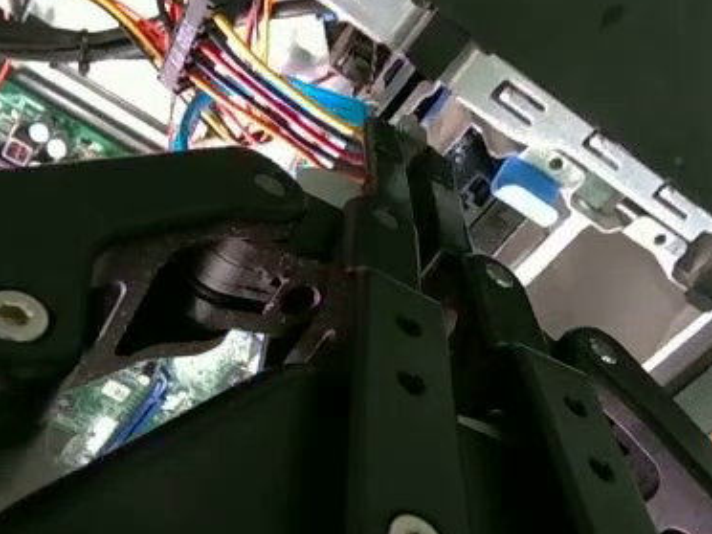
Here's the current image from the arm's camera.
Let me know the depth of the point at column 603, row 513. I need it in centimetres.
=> 8.1
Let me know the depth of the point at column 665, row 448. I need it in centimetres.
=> 10.8
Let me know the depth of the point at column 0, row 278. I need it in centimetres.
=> 7.2
